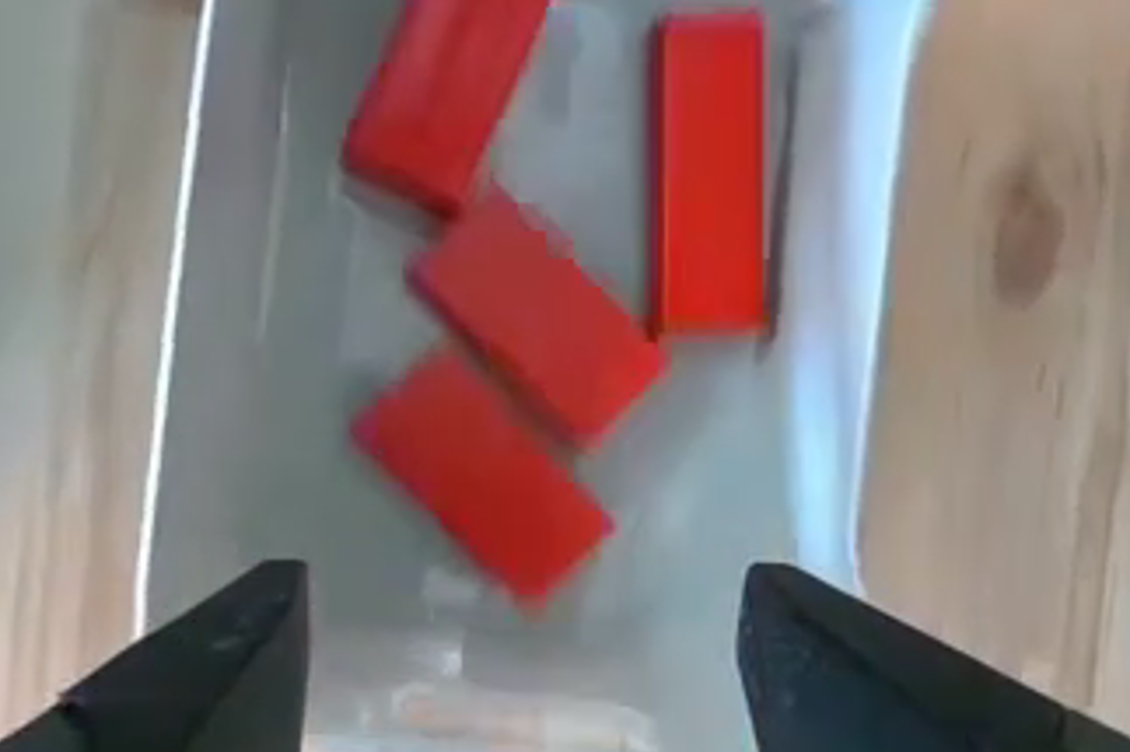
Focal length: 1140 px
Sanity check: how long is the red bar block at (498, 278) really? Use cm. 6 centimeters
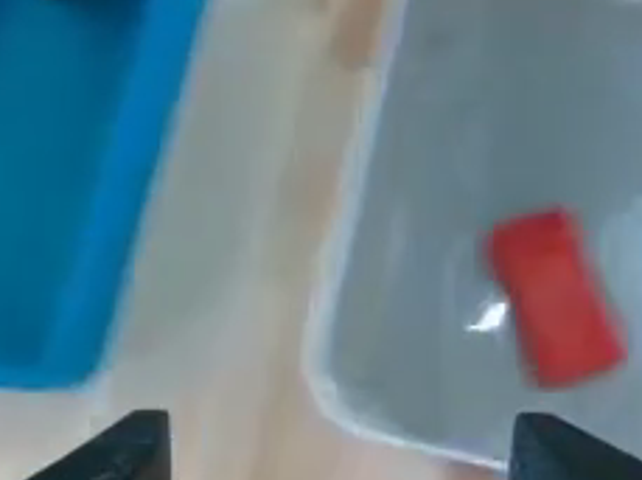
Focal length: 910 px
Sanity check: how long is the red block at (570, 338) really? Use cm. 6 centimeters
